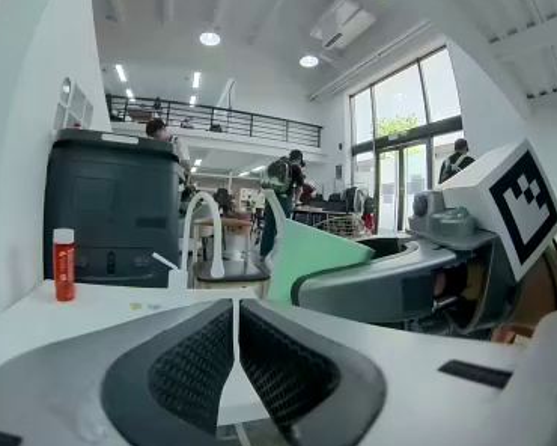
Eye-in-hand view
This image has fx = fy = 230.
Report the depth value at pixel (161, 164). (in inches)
30.7 inches
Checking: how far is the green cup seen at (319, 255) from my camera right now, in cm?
14.4 centimeters
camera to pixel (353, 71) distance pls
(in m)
5.278 meters
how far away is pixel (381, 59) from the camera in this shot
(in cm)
466.8 centimeters
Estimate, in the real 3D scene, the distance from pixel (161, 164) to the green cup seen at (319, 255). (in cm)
82.8 centimeters
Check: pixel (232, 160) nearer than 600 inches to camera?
yes
